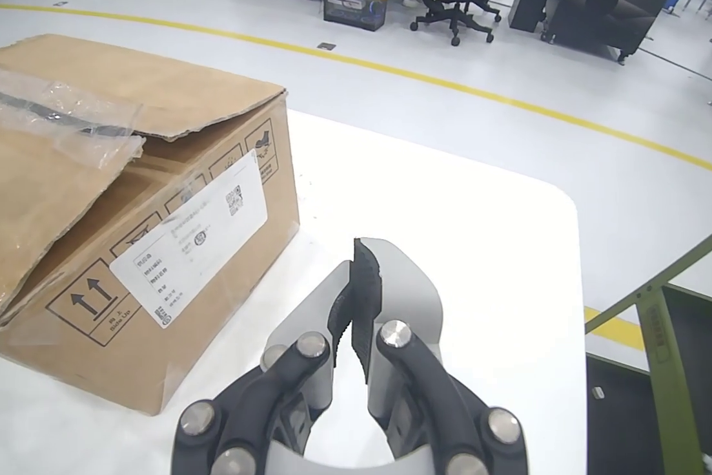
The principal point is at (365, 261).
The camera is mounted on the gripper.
> Hey, could you tell me where the white label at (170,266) sits relative to the gripper camera? Give me x, y, z in millimetres, with the axes defined as x forward, y left, z up.
(202, 123, -1)
